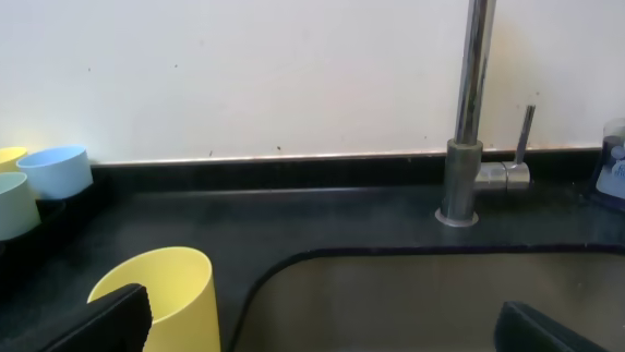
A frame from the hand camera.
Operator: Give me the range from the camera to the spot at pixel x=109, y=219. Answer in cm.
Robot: About 47.4 cm.
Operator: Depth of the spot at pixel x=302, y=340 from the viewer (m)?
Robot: Roughly 0.333 m from the viewpoint.
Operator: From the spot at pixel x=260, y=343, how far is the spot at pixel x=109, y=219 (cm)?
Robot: ~28.9 cm
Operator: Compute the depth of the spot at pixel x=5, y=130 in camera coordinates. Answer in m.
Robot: That's 0.522 m.
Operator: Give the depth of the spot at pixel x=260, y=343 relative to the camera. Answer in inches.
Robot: Depth: 12.2 in.
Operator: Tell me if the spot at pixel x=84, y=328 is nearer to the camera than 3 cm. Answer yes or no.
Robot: no
